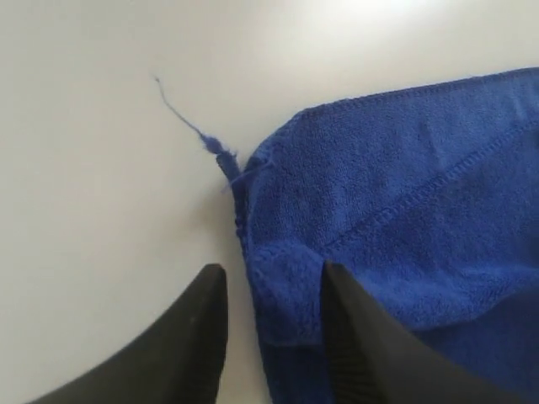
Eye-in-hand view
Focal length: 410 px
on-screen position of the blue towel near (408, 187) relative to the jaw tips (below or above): above
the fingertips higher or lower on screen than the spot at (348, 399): higher
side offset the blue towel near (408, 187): right by 0.07 meters
